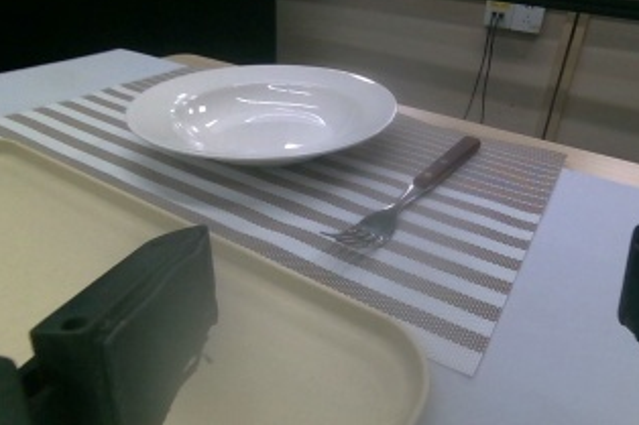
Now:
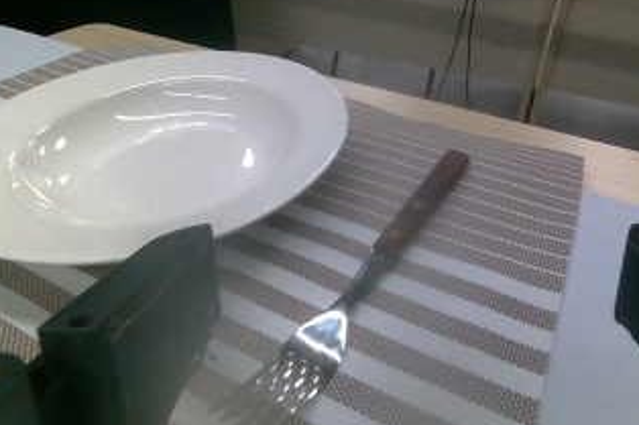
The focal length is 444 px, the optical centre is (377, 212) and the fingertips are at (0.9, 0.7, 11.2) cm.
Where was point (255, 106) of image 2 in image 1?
[329, 101]
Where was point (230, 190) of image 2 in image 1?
[312, 145]
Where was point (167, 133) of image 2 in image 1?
[271, 112]
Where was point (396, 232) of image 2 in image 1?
[430, 174]
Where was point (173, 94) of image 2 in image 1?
[275, 89]
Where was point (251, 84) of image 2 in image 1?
[327, 86]
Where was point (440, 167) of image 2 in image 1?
[460, 144]
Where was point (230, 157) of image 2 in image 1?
[311, 129]
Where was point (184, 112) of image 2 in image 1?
[280, 101]
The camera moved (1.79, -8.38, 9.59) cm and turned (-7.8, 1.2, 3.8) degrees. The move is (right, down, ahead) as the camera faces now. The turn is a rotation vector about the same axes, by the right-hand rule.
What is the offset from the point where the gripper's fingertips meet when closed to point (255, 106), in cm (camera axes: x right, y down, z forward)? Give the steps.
In image 1: (329, 101)
Lens distortion: small
Corrected for the turn = (329, 101) rotated by (7.8, -1.2, -3.8) degrees = (308, 38)
Parallax in y = 38 - 106 = -68 px
Pixels from centre = 38 - 212 = -174 px
Depth = (focal length * move down - pixels from centre * move ahead) / parallax = (444 * (-8.38) - (-174) * 9.59) / (-68) = (-3720.72 - (-1668.66)) / (-68) = -2052.06 / (-68) = 30.2 cm
Right of the camera = (x - centre x) * depth / focal length = (255 - 377) * 30.2 / 444 = -8.3 cm
Down from the camera = (y - centre y) * depth / focal length = (106 - 212) * 30.2 / 444 = -7.2 cm
Offset = (right, down, depth) - fingertips = (-8.3, -7.2, 30.2) - (0.9, 0.7, 11.2) = (-9.2, -7.9, 19.0) cm
Would closing now pinch that exact spot? no
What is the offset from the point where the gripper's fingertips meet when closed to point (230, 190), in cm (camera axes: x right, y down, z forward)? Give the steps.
In image 1: (312, 145)
Lens distortion: small
Corrected for the turn = (312, 145) rotated by (7.8, -1.2, -3.8) degrees = (294, 86)
Parallax in y = 86 - 190 = -104 px
Pixels from centre = 86 - 212 = -126 px
Depth = (focal length * move down - pixels from centre * move ahead) / parallax = (444 * (-8.38) - (-126) * 9.59) / (-104) = (-3720.72 - (-1208.34)) / (-104) = -2512.38 / (-104) = 24.2 cm
Right of the camera = (x - centre x) * depth / focal length = (230 - 377) * 24.2 / 444 = -8.0 cm
Down from the camera = (y - centre y) * depth / focal length = (190 - 212) * 24.2 / 444 = -1.2 cm
Offset = (right, down, depth) - fingertips = (-8.0, -1.2, 24.2) - (0.9, 0.7, 11.2) = (-8.9, -1.9, 13.0) cm
Would closing now pinch that exact spot? no
